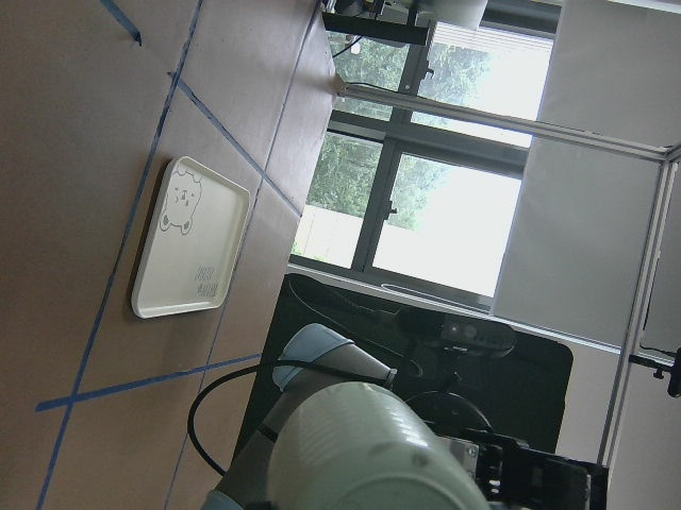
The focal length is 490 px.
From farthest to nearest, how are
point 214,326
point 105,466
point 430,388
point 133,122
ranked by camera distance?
point 214,326, point 105,466, point 133,122, point 430,388

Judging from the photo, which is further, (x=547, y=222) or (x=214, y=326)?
(x=547, y=222)

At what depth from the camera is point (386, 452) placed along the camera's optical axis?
142mm

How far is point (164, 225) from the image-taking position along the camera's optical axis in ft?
2.167

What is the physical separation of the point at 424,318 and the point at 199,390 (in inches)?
27.16

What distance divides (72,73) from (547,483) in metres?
0.488

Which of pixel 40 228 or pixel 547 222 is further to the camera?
pixel 547 222

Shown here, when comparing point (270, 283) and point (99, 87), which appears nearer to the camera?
point (99, 87)

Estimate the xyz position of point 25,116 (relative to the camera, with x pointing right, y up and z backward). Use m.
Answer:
(-0.257, 0.116, -0.401)

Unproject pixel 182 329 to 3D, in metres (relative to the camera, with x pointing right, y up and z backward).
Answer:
(-0.257, -0.117, -0.802)

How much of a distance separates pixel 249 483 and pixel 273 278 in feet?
2.896

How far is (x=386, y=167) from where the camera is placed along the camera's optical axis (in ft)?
9.179

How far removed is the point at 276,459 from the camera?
0.176 m

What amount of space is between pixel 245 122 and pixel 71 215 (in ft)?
1.367

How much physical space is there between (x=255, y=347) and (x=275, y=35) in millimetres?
745

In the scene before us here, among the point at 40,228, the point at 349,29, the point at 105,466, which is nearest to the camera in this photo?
the point at 40,228

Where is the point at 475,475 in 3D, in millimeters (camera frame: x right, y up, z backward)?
(82, -133, -302)

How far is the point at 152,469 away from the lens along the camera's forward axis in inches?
32.31

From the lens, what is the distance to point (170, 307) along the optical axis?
0.733 m

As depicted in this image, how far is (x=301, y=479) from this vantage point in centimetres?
14.8

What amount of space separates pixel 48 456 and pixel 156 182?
33.5cm

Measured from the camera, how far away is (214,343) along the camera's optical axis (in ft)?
3.160

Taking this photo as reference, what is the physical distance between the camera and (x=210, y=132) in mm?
723
